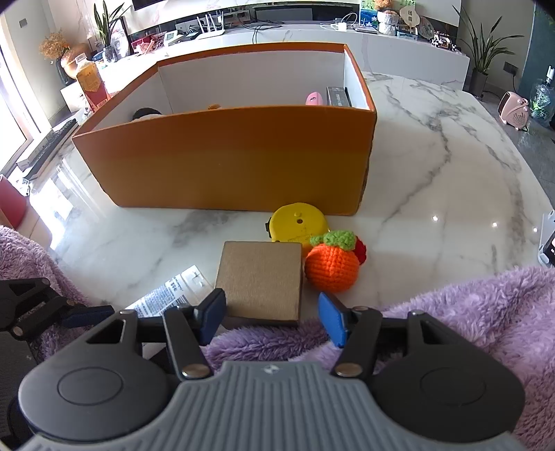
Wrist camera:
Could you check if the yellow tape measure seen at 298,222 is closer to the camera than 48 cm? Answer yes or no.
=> yes
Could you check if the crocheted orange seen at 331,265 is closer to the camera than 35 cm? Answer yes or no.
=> yes
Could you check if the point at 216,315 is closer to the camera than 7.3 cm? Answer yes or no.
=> no
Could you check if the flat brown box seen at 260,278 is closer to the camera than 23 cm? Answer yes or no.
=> yes
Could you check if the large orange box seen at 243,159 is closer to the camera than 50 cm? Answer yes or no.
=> yes
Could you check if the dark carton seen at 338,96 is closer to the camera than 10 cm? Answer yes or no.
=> no
